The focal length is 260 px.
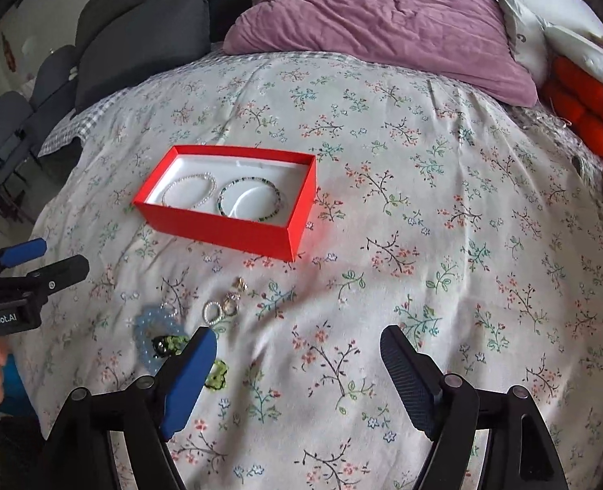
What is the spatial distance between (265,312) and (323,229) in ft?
0.33

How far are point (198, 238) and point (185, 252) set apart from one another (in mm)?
21

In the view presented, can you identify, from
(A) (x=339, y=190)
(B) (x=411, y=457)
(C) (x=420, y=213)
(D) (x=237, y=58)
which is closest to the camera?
(B) (x=411, y=457)

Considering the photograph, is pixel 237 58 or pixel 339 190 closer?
pixel 339 190

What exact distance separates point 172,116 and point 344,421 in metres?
0.53

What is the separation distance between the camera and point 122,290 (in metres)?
0.23

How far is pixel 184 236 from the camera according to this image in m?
0.27

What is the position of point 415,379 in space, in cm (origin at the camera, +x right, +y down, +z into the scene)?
(3.9, 4.5, 7.2)

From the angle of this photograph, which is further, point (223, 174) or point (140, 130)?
point (140, 130)

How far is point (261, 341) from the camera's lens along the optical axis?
0.662 ft

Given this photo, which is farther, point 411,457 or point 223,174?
point 223,174

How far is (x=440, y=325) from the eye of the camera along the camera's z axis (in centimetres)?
19.4

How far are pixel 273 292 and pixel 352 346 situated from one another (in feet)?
0.27

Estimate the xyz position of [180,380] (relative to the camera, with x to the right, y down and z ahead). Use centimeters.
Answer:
(-4.1, 4.4, 7.0)

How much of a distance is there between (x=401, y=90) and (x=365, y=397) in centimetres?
42.7

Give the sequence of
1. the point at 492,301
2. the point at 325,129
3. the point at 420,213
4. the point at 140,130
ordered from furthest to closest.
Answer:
1. the point at 140,130
2. the point at 325,129
3. the point at 420,213
4. the point at 492,301

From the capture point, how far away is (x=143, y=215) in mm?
247

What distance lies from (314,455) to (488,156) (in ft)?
1.36

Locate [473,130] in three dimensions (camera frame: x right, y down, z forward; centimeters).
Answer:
(25.8, -17.9, 29.8)

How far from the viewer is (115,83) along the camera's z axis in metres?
0.59

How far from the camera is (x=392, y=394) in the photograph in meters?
0.17

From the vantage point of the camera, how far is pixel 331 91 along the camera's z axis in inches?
13.89

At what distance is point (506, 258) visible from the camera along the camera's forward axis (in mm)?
218
